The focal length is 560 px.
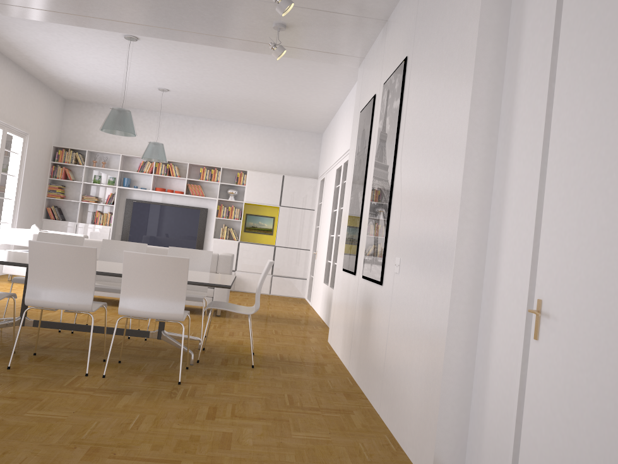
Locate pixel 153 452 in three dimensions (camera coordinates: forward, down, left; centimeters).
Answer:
(284, 111, 78)

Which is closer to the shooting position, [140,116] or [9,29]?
[9,29]

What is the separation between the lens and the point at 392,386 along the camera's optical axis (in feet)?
12.0

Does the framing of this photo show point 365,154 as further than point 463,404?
Yes

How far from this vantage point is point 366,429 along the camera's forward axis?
359 centimetres

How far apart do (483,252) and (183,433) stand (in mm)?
1906

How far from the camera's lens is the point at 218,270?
761 centimetres

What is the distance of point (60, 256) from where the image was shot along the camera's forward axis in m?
4.01

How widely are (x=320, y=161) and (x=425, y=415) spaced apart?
9055 mm

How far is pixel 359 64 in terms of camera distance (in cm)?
663

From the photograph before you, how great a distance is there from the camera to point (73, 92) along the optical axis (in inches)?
424

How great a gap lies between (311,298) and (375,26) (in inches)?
233

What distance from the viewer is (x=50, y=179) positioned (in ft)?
36.8

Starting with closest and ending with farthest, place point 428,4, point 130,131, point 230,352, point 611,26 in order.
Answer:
point 611,26 → point 428,4 → point 230,352 → point 130,131

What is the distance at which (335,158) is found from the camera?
932 cm

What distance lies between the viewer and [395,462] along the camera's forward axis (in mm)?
3082

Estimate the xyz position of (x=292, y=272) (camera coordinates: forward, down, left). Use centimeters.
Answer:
(1152, 82, 34)

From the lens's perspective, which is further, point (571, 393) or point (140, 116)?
point (140, 116)

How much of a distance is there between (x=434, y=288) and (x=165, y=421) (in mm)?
1743

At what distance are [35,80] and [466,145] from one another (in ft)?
30.7

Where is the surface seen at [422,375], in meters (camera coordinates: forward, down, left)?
(3.10, 0.79, -0.63)

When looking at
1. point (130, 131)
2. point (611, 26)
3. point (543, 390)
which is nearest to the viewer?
point (611, 26)

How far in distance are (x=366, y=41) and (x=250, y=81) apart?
10.1 ft
